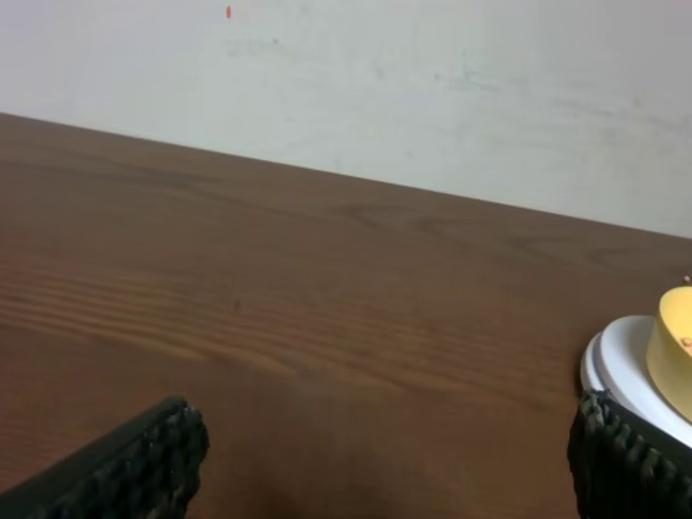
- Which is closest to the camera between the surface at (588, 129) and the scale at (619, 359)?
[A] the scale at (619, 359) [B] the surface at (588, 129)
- [A]
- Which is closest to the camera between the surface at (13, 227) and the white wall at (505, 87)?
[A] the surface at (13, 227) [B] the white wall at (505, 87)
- [A]
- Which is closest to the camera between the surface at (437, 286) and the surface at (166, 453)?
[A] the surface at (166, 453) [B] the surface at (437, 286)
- [A]
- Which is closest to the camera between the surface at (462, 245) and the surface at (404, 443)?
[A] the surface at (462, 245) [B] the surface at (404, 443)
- [B]
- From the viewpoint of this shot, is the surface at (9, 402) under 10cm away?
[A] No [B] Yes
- [A]
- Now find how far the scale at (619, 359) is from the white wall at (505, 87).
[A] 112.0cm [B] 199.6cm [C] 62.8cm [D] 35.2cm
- [D]
